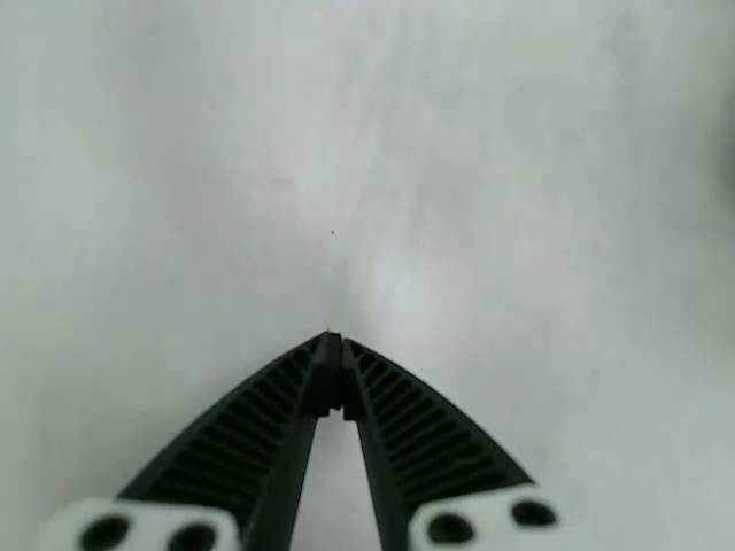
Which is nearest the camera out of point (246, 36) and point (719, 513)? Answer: point (719, 513)
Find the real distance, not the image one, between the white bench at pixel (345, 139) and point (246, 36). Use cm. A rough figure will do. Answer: 4
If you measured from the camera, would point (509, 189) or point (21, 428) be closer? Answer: point (509, 189)
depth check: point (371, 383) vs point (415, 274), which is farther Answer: point (415, 274)
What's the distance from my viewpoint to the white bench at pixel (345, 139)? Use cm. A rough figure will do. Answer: 15
